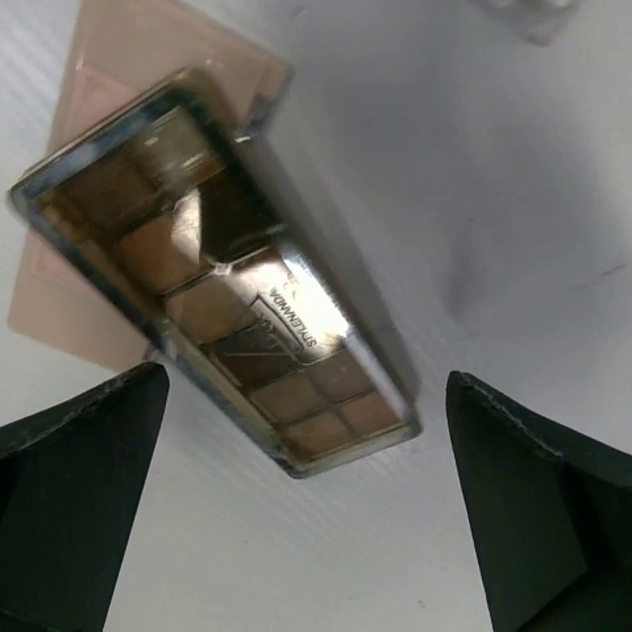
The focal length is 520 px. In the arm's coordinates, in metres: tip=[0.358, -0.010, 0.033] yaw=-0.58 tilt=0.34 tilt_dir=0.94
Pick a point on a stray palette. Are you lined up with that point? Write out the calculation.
Stray palette: at (212, 283)
Where the gripper would land: (303, 359)
Error right in the image ≈ -0.024 m
Error up in the image ≈ 0.027 m
Image right, in the arm's axes = (cos(yaw), sin(yaw)) = (cos(-0.58), sin(-0.58)) = (0.836, -0.548)
Image up, in the arm's axes = (-sin(yaw), cos(yaw)) = (0.548, 0.836)
Move = error right × image right + error up × image up = -0.024 × (0.836, -0.548) + 0.027 × (0.548, 0.836) = (-0.005, 0.036) m
New position = tip + move = (0.358, -0.010) + (-0.005, 0.036) = (0.353, 0.026) m
Length of the move = √((-0.005)² + 0.036²) = 0.036 m
Lined up (within 0.02 m)? 0.036 ≥ 0.02, so no
